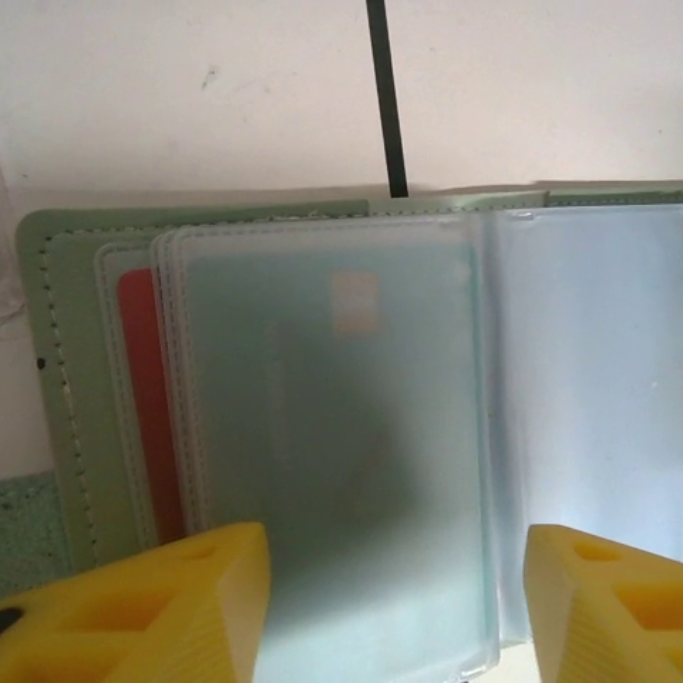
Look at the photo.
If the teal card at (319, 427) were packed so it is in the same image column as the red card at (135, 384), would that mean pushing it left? yes
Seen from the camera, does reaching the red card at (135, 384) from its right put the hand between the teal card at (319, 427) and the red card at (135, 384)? yes
